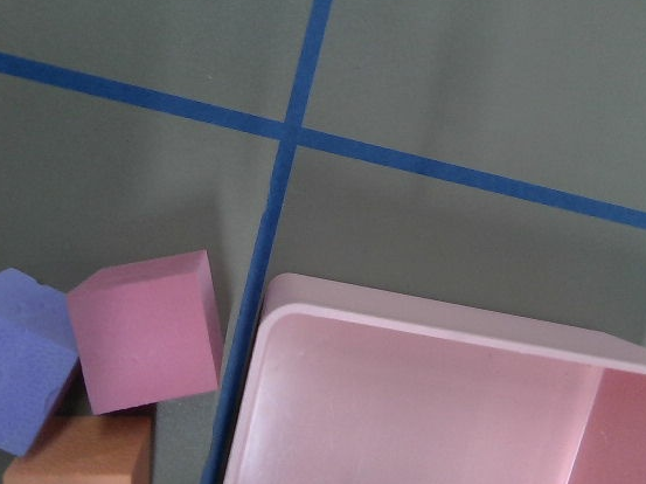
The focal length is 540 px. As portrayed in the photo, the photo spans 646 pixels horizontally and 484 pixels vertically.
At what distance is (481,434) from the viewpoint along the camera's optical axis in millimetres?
345

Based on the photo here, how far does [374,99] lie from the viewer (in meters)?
0.304

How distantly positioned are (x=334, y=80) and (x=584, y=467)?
11.41 inches

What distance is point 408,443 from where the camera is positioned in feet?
1.111

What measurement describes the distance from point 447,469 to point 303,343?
0.418 feet

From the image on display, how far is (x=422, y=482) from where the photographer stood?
1.130 ft

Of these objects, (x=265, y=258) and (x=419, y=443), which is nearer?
(x=265, y=258)

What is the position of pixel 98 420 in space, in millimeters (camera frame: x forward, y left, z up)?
(308, 130, -103)

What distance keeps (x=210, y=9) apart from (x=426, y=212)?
164mm

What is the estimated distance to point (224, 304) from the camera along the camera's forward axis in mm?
311

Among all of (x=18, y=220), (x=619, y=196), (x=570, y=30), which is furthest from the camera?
(x=619, y=196)

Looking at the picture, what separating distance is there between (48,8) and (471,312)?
27.7cm

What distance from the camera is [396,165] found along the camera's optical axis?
31.1 cm

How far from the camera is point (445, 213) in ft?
1.051

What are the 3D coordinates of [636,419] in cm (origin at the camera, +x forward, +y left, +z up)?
(32.5, -18.6, -10.5)

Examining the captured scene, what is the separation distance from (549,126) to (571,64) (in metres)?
0.037

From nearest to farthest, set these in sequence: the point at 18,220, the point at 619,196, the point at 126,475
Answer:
the point at 126,475
the point at 18,220
the point at 619,196

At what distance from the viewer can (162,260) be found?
0.291 metres

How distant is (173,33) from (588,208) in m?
0.261

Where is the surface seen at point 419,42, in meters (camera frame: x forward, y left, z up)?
(0.302, -0.054, 0.111)

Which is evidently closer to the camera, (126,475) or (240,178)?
(126,475)

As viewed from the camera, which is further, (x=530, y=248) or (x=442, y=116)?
(x=530, y=248)

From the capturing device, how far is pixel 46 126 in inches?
11.09
